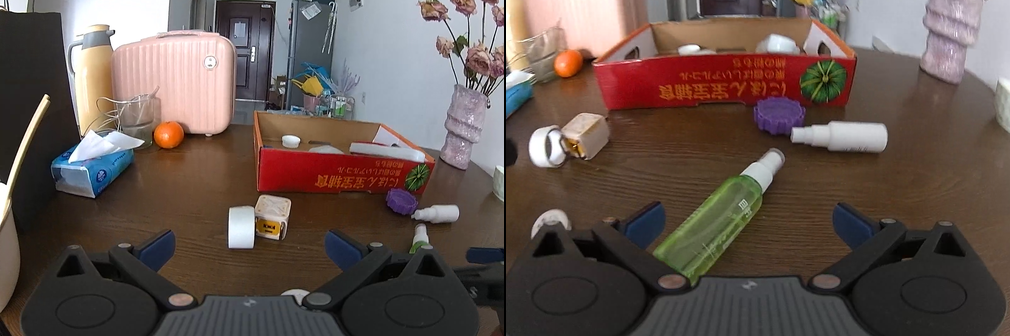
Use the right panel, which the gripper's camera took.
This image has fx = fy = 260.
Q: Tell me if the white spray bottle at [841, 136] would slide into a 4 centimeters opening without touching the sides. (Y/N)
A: Y
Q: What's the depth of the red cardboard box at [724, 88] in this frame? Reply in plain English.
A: Roughly 30.6 centimeters.
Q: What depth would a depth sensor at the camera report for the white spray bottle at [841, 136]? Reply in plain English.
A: About 23.9 centimeters.
